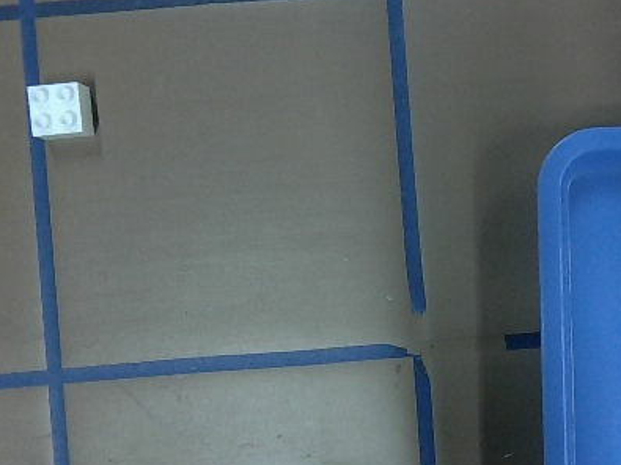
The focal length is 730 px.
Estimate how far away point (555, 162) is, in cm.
43.6
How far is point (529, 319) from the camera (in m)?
0.471
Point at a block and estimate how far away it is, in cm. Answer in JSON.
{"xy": [60, 106], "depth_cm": 46.5}
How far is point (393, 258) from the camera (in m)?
0.473
